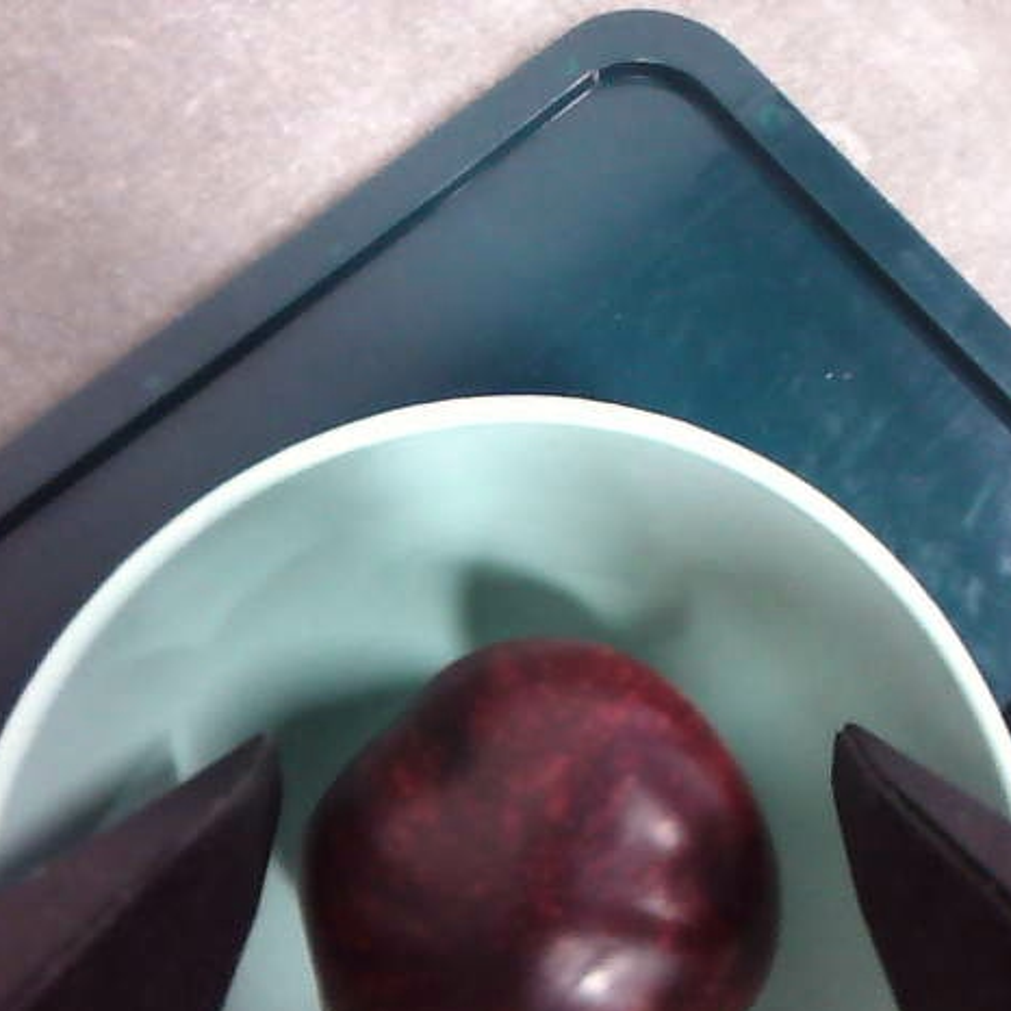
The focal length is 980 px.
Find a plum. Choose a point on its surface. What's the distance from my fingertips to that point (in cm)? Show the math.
Where the fingertips would meet: at (569, 758), depth ~ 12.3 cm
Plum: at (541, 853), depth ~ 10.6 cm
Ahead = object depth - fingertip depth = 10.6 - 12.3 = -1.7 cm
Right of the fingertips ~ -0.3 cm
Down from the fingertips ~ 0.6 cm
Distance = sqrt(ahead**2 + right**2 + down**2) = sqrt((-1.7)**2 + (-0.3)**2 + 0.6**2) = 1.8 cm
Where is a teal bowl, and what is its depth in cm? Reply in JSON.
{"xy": [504, 500], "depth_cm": 14.2}
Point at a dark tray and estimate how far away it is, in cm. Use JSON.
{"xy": [762, 285], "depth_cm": 19.6}
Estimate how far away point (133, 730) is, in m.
0.124
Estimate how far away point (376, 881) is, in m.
0.108
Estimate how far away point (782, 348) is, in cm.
19.3
